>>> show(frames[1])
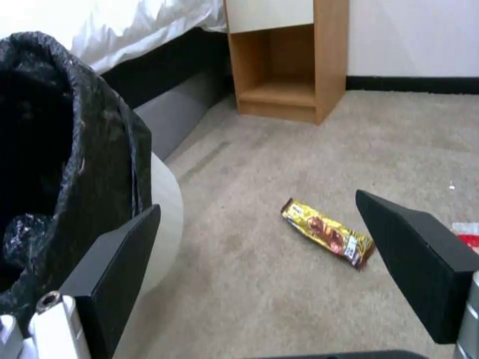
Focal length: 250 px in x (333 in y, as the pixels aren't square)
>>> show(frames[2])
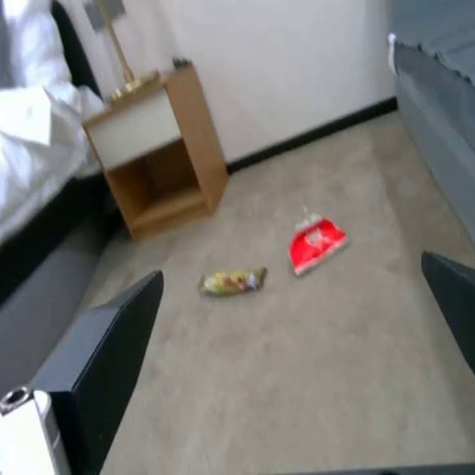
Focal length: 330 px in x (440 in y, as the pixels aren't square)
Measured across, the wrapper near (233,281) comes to 2.6 inches.
